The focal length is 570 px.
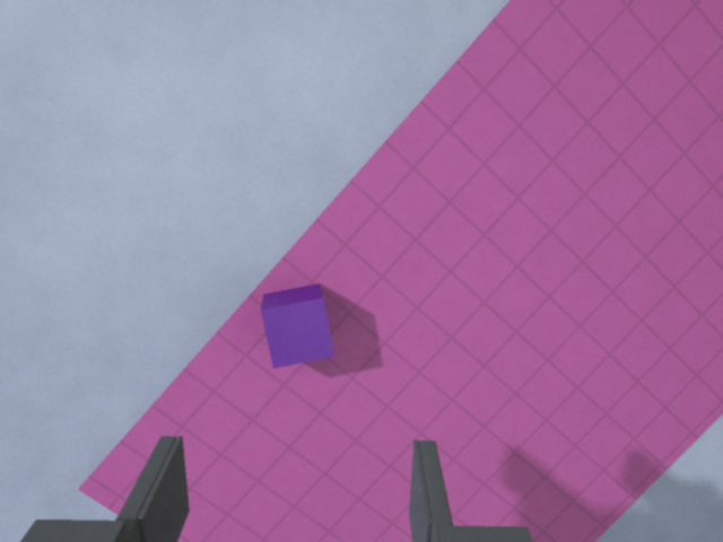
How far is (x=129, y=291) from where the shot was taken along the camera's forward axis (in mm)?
223

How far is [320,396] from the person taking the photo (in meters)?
0.24

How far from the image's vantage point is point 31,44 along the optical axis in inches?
7.91

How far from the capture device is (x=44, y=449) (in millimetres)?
233

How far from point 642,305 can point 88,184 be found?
0.23 m

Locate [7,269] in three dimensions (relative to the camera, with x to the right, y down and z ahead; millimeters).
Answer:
(-134, -1, 216)

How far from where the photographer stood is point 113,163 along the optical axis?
0.21 m

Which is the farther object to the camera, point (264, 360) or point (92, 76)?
point (264, 360)

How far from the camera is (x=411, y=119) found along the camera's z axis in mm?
220

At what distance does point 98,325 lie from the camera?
225mm

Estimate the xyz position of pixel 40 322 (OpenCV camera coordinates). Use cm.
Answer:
(-12.4, 2.0, 22.2)

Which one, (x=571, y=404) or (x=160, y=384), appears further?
(x=571, y=404)

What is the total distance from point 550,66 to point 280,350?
0.15m

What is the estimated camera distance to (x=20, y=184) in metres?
0.21

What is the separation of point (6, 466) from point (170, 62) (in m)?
0.17

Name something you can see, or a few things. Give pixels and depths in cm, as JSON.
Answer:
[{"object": "block", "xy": [296, 325], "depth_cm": 20.8}]

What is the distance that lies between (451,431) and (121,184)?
0.555 ft

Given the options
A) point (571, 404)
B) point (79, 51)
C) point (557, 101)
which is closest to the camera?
point (79, 51)
